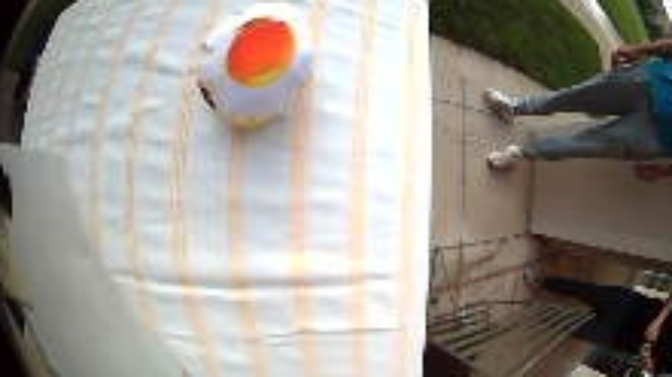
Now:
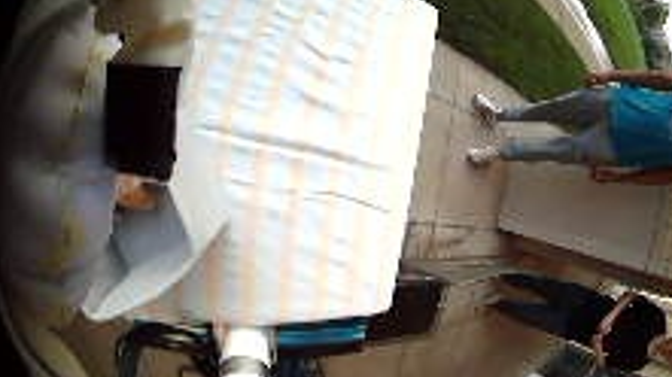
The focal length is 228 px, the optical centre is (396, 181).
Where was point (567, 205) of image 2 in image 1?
[604, 200]
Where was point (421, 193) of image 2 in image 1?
[443, 214]
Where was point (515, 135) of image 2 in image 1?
[537, 129]
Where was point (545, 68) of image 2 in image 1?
[551, 45]
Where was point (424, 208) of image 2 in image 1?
[448, 230]
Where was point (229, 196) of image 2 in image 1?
[178, 352]
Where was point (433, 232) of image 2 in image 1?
[461, 254]
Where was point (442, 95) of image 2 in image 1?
[449, 98]
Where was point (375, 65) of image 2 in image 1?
[332, 110]
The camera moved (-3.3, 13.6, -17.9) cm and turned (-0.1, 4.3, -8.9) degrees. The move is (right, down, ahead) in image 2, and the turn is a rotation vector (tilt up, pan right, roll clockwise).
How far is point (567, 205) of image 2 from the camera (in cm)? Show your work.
Match in image 1: (604, 200)
Lens distortion: too large to triangulate
Depth ≈ 134.9 cm
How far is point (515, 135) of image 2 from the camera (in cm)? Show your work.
Match in image 1: (537, 129)
Lens distortion: too large to triangulate
Depth ≈ 186.4 cm
